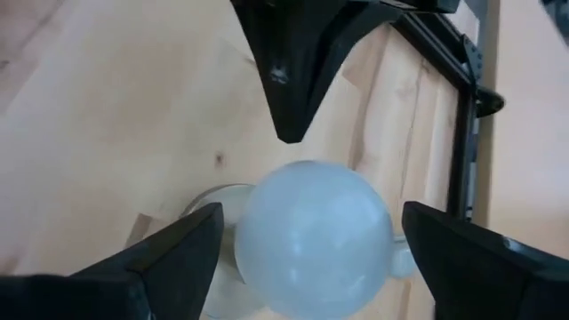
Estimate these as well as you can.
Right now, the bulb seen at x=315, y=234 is 0.015 m from the gripper tips.
